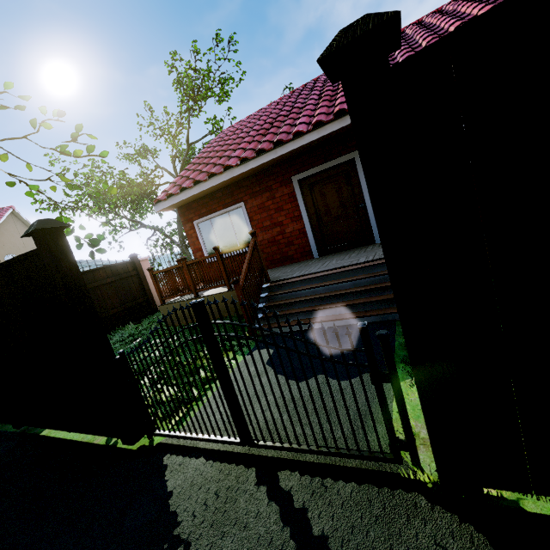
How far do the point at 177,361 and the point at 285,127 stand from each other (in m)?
6.04

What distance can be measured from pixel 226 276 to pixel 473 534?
5700 mm

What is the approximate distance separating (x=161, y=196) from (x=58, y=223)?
610 cm

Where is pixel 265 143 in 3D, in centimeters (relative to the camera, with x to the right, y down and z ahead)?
(-23, -330, 688)

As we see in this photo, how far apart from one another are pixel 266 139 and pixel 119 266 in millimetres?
6700

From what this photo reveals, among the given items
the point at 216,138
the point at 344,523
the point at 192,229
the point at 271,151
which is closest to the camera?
the point at 344,523

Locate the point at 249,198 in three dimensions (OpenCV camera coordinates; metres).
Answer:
(-0.73, -2.21, 7.90)

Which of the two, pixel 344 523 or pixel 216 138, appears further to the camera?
pixel 216 138

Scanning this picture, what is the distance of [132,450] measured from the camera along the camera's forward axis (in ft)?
10.3

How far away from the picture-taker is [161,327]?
2.64 metres

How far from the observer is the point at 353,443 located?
2297mm

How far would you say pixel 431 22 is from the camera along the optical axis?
764cm

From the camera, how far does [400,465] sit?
6.55 feet

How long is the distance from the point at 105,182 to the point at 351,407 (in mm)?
2874

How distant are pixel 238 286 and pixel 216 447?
275 cm

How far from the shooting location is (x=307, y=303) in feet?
16.8

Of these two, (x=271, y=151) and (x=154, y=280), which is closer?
(x=271, y=151)

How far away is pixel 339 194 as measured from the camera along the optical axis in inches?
273

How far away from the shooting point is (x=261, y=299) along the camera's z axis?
18.9 ft

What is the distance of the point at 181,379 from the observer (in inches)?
107

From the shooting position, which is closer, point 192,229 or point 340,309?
point 340,309

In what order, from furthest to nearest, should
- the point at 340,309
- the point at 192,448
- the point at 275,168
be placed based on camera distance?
1. the point at 275,168
2. the point at 340,309
3. the point at 192,448

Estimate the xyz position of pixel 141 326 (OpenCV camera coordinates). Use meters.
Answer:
(-4.45, 1.70, 9.16)
